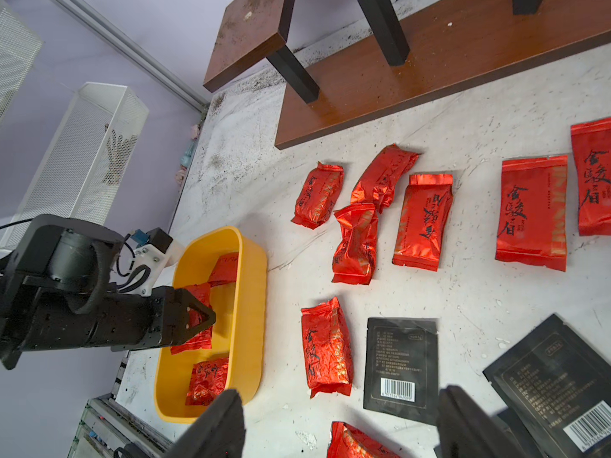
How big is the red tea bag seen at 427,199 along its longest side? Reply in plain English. 10.2 cm or so.
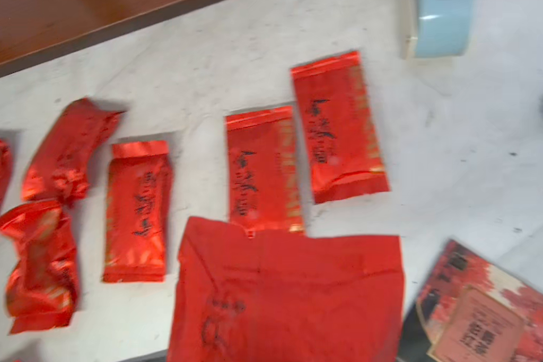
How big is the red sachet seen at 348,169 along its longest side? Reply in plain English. 10.4 cm or so.
